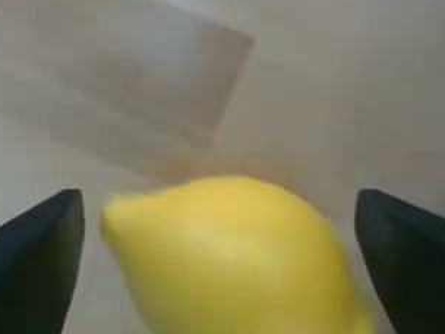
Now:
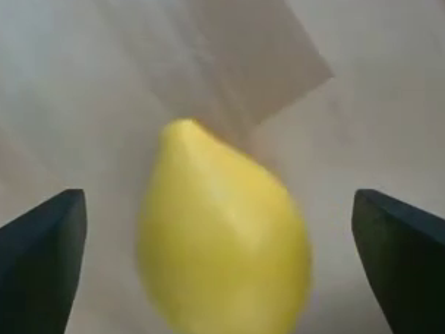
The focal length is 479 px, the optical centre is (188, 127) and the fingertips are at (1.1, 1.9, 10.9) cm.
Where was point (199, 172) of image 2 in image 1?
[171, 220]
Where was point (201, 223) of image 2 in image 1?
[202, 280]
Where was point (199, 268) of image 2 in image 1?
[214, 319]
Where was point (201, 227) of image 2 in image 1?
[203, 284]
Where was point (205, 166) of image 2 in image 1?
[173, 212]
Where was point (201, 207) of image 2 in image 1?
[196, 261]
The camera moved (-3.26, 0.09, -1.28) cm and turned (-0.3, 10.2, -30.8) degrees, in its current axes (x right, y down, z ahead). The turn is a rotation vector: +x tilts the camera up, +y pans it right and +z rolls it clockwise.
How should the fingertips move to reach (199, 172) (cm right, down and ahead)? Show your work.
Match in image 1: (171, 220)
Lens distortion: small
Without the rotation = (171, 220) rotated by (0.3, -10.2, 30.8) degrees = (42, 175)
Shift in x = 42 - 199 = -157 px
Pixels from centre = 42 - 188 = -146 px
Depth = (focal length · move right - pixels from centre · move ahead) / shift = (479 · (-3.26) - (-146) · (-1.28)) / (-157) = (-1561.54 - 186.88) / (-157) = -1748.42 / (-157) = 11.1 cm
Right of the camera = (x - centre x) · depth / focal length = (199 - 188) · 11.1 / 479 = 0.3 cm
Down from the camera = (y - centre y) · depth / focal length = (172 - 127) · 11.1 / 479 = 1.0 cm
From the fingertips = (right, down, depth) - fingertips = (0.3, 1.0, 11.1) - (1.1, 1.9, 10.9) = (-0.8, -0.9, 0.2) cm
Between the fingers? yes
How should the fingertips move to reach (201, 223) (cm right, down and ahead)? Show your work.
Match in image 1: (202, 280)
Lens distortion: small
Without the rotation = (202, 280) rotated by (0.3, -10.2, 30.8) degrees = (38, 244)
Shift in x = 38 - 201 = -163 px
Pixels from centre = 38 - 188 = -150 px
Depth = (focal length · move right - pixels from centre · move ahead) / shift = (479 · (-3.26) - (-150) · (-1.28)) / (-163) = (-1561.54 - 192) / (-163) = -1753.54 / (-163) = 10.8 cm
Right of the camera = (x - centre x) · depth / focal length = (201 - 188) · 10.8 / 479 = 0.3 cm
Down from the camera = (y - centre y) · depth / focal length = (223 - 127) · 10.8 / 479 = 2.2 cm
From the fingertips = (right, down, depth) - fingertips = (0.3, 2.2, 10.8) - (1.1, 1.9, 10.9) = (-0.8, 0.3, -0.1) cm
Between the fingers? yes
